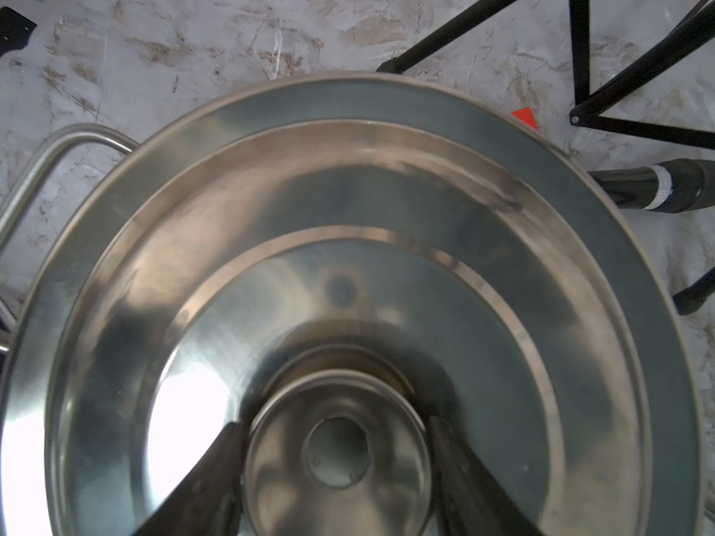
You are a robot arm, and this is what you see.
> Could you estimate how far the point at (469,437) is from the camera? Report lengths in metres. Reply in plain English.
The photo places the point at (469,437) at a depth of 0.103 meters.
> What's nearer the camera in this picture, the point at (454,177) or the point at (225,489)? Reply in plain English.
Comparing the point at (454,177) with the point at (225,489), the nearer to the camera is the point at (225,489).
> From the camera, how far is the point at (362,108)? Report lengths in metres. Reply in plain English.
The depth of the point at (362,108) is 0.108 meters.
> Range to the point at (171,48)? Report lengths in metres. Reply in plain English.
The camera is separated from the point at (171,48) by 0.287 meters.
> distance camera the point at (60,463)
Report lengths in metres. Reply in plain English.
The point at (60,463) sits 0.103 meters from the camera.
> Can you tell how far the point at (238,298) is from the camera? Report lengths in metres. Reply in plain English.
Measured from the camera, the point at (238,298) is 0.108 meters away.
